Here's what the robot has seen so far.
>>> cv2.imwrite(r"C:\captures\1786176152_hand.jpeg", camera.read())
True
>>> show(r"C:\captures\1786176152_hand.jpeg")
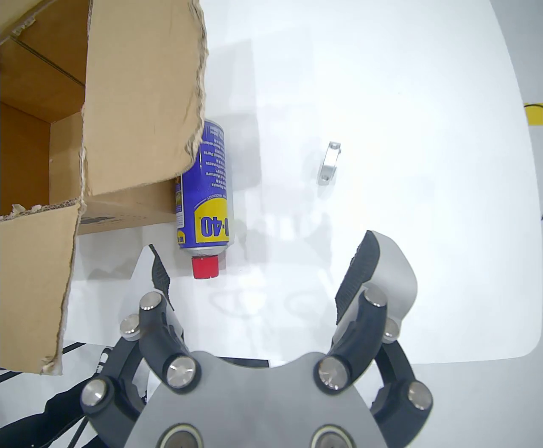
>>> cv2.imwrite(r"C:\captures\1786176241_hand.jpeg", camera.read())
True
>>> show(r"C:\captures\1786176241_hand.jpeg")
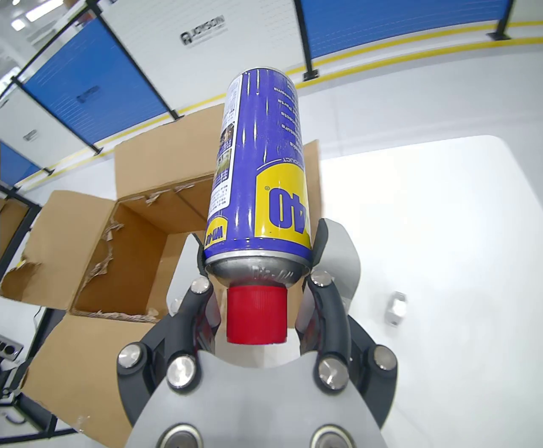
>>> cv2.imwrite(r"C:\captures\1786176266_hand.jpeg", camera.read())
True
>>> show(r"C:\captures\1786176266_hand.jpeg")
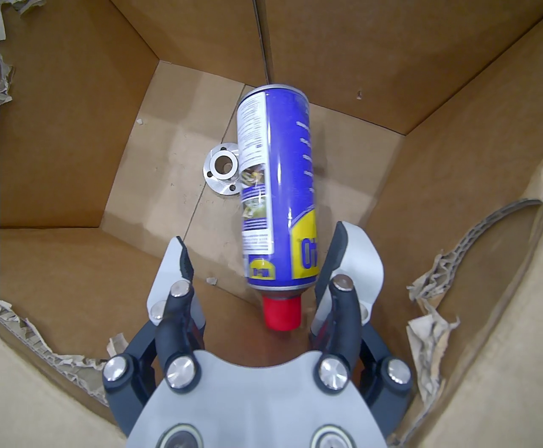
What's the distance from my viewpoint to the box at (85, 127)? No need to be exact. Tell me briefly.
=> Around 190 mm.
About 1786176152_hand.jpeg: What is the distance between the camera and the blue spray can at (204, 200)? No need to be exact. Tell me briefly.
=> About 245 mm.
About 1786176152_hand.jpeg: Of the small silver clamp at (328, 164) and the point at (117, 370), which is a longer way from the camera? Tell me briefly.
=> the small silver clamp at (328, 164)
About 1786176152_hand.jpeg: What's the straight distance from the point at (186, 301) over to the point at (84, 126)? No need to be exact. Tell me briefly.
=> Roughly 251 mm in a straight line.
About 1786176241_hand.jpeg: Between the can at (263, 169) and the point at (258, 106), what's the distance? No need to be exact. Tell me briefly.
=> Estimated: 53 mm.
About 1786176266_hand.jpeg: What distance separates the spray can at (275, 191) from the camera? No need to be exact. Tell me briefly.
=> Estimated at 135 mm.
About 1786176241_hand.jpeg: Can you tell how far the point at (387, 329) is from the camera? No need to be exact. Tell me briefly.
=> Looks like 299 mm.
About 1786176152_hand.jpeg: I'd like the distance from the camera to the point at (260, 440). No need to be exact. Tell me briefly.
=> Its depth is about 46 mm.
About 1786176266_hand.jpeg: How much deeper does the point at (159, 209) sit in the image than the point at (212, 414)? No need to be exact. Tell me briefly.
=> Around 189 mm deeper.
